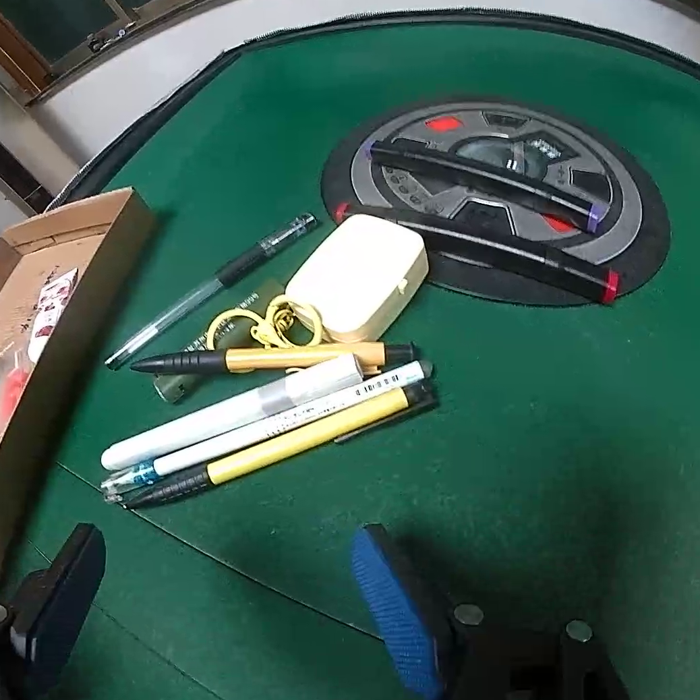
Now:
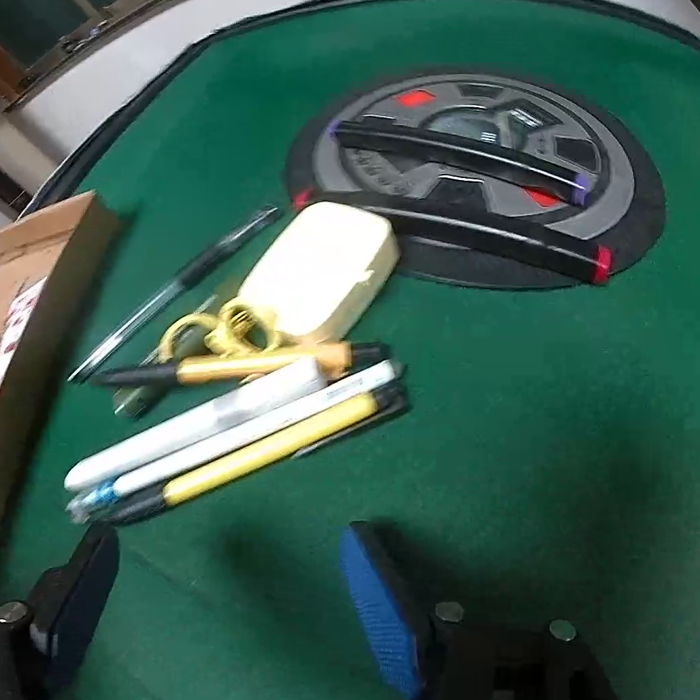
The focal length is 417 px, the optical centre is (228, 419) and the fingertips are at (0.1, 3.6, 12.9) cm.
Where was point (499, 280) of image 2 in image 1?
[518, 296]
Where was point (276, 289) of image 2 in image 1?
[319, 291]
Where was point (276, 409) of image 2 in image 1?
[317, 398]
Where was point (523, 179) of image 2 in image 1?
[543, 206]
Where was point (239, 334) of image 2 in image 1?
[280, 330]
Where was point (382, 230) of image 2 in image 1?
[417, 244]
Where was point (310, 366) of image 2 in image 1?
[350, 362]
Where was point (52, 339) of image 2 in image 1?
[85, 332]
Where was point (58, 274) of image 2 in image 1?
[95, 266]
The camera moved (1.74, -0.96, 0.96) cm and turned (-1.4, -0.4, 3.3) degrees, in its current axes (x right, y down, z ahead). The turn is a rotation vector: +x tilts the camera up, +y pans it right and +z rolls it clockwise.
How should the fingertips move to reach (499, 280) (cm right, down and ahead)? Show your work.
Same point in image 1: (518, 296)
Lens distortion: too large to triangulate
Depth ≈ 13.1 cm
Right of the camera ≈ 10.6 cm
Down from the camera ≈ -5.4 cm
Offset = (right, down, depth) - fingertips = (10.6, -5.4, 13.1) - (0.1, 3.6, 12.9) = (10.5, -9.0, 0.2) cm
Between the fingers? no
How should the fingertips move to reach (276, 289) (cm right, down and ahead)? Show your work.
Same point in image 1: (319, 291)
Lens distortion: small
With the camera's turn undone = (319, 291) rotated by (1.4, 0.4, -3.3) degrees = (315, 274)
Shift in x = 315 - 276 = 39 px
Pixels from centre = 315 - 228 = 87 px
Depth = (focal length * move right - pixels from centre * move ahead) / shift = (417 * 1.74 - 87 * 0.96) / 39 = (725.58 - 83.52) / 39 = 642.06 / 39 = 16.5 cm
Right of the camera ≈ 2.0 cm
Down from the camera ≈ -5.4 cm
Offset = (right, down, depth) - fingertips = (2.0, -5.4, 16.5) - (0.1, 3.6, 12.9) = (1.9, -9.0, 3.6) cm
Between the fingers? no
